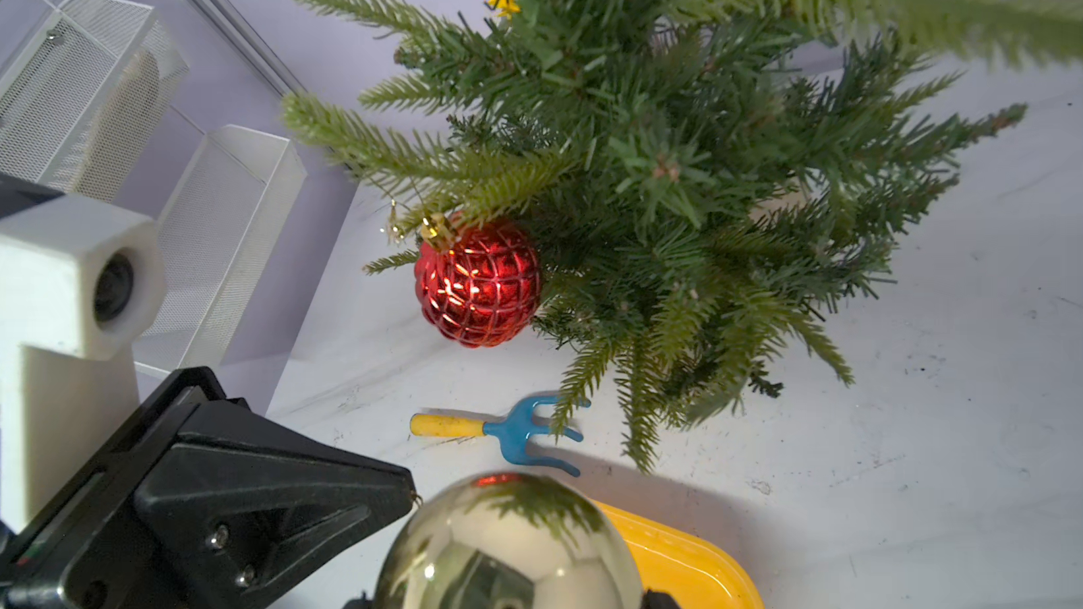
- Jaw opening for the red faceted bauble near (474, 279)? No need to be exact. Tell me briefly.
- The red faceted bauble near (474, 279) is roughly 5 centimeters across.
- From the camera, how far is the red faceted bauble near (474, 279)? No need to be exact. Use a full sentence.
- The distance between the camera and the red faceted bauble near (474, 279) comes out to 18 centimeters.
- Which has the larger depth value, the yellow handle near (426, 424) or the shiny gold bauble near (509, 592)? Use a full sentence.
- Of the yellow handle near (426, 424) and the shiny gold bauble near (509, 592), the more distant from the viewpoint is the yellow handle.
- How far is the shiny gold bauble near (509, 592) located from the red faceted bauble near (474, 279)? No need to be exact. Use a full sentence.
- Going straight from the shiny gold bauble near (509, 592) to the red faceted bauble near (474, 279) covers 13 centimeters.
